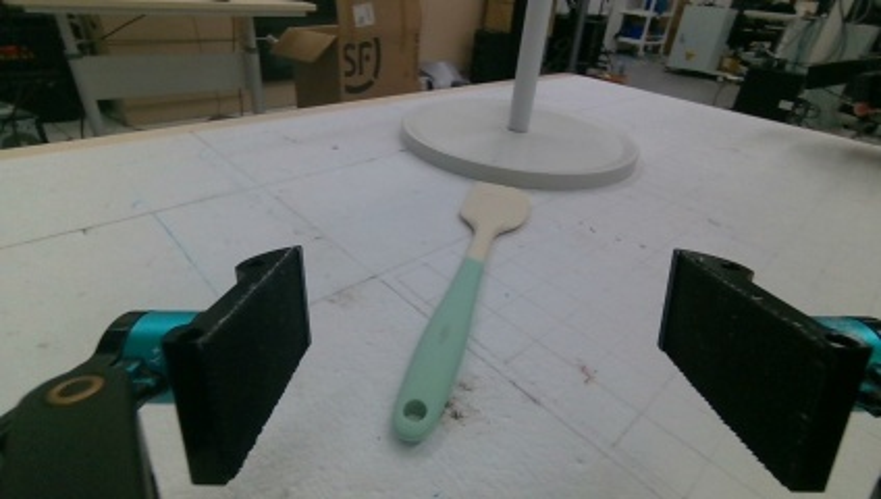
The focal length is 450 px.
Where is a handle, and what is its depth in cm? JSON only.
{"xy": [435, 360], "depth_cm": 17.2}
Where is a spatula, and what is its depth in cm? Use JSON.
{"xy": [493, 213], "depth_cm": 28.4}
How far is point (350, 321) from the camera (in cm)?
19.1
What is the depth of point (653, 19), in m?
3.81
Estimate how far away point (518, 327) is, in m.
0.20
